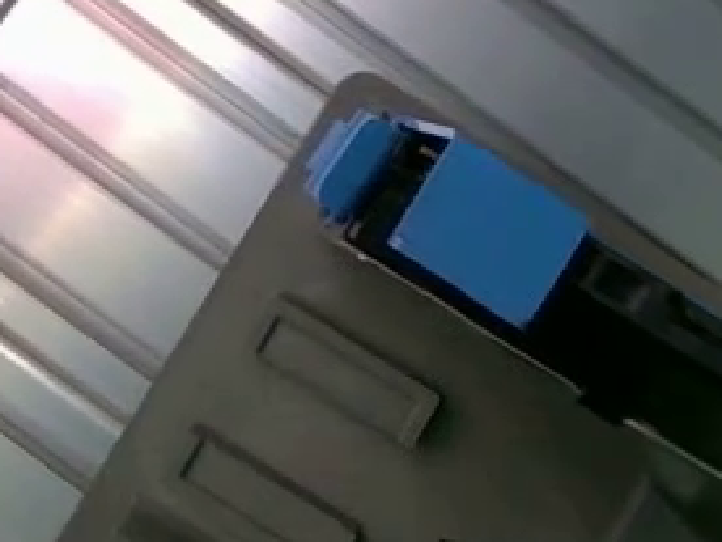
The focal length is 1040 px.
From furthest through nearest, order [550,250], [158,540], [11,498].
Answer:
[11,498] > [158,540] > [550,250]

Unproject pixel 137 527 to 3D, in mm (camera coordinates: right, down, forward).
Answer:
(-64, 73, 312)

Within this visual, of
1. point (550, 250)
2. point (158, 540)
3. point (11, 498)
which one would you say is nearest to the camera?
point (550, 250)

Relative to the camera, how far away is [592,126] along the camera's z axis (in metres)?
0.32

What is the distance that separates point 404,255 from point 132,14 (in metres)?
0.19

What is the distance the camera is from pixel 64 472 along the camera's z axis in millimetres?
332

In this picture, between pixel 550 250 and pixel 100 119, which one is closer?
pixel 550 250

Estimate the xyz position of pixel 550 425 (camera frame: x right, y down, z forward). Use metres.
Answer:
(0.058, 0.046, 0.318)

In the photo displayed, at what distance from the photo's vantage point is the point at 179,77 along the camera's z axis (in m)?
0.32

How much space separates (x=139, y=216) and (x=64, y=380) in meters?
0.06

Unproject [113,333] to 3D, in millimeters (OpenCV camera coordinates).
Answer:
(-76, 18, 328)

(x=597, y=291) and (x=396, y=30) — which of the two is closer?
(x=597, y=291)

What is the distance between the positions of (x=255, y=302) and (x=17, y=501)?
9.7 centimetres

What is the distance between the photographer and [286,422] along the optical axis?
0.32 meters

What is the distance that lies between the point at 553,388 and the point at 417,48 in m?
0.11

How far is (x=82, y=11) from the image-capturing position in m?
0.32

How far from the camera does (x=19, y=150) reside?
0.33 metres

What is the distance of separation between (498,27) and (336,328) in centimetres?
10.5

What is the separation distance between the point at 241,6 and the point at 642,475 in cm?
19.0

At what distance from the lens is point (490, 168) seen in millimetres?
163

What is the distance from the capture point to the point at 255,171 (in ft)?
1.05

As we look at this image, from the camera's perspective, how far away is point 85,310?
1.075 ft

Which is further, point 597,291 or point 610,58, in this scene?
point 610,58
